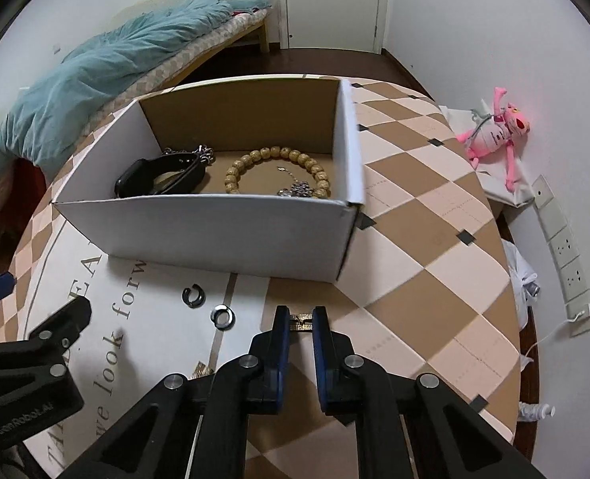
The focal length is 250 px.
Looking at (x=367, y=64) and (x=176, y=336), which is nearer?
(x=176, y=336)

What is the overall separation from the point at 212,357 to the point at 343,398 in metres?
0.083

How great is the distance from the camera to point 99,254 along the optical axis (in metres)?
0.158

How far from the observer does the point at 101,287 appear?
0.467 ft

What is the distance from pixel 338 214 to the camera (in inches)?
3.32

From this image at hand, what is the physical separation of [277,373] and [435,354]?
0.318 feet

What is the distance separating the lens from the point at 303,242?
0.104 meters

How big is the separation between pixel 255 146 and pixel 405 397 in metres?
0.204

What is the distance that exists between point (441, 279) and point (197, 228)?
146mm

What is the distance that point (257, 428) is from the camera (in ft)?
0.321

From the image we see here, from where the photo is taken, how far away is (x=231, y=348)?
122mm

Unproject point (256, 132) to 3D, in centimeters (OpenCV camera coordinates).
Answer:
(-3.2, -8.9, 18.8)

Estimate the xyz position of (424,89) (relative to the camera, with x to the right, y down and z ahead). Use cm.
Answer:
(76.8, -91.8, 111.8)

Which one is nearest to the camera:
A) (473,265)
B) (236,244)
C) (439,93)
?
(236,244)

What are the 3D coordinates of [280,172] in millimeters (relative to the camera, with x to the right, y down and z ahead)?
(-12, -53, 189)

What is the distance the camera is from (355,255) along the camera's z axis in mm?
149

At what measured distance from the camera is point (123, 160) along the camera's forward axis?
0.158 m

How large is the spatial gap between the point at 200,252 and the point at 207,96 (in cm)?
12.6

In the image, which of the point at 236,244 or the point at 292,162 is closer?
the point at 236,244

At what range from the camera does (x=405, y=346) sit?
0.386 ft

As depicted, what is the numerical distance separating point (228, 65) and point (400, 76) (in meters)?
1.358

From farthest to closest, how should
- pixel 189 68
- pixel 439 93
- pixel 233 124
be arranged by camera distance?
pixel 439 93 > pixel 189 68 > pixel 233 124
